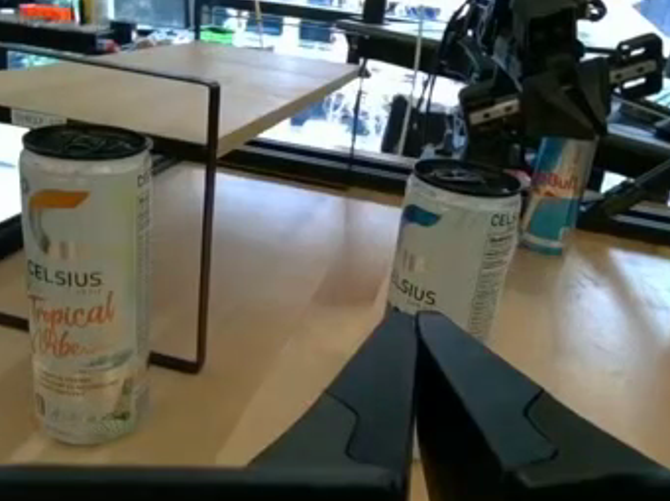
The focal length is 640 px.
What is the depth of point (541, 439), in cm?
6.3
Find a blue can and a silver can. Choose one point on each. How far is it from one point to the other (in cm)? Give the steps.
Blue can: at (566, 154), depth: about 60.3 cm
Silver can: at (462, 199), depth: about 30.0 cm
Offset in the image plane: about 16.4 cm
Depth offset = 60.3 - 30.0 = 30.3 cm
Distance = sqrt(offset in the image plane^2 + depth offset^2) = sqrt(16.4^2 + 30.3^2) = 34.5 cm
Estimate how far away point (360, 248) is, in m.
0.596
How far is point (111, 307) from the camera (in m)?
0.296
